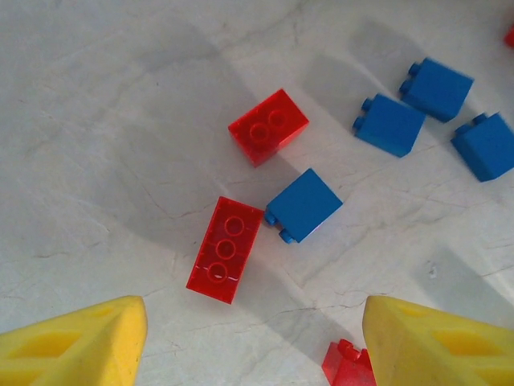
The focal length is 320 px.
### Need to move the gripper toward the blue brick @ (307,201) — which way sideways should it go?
right

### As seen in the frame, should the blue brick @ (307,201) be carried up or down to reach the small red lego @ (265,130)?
up

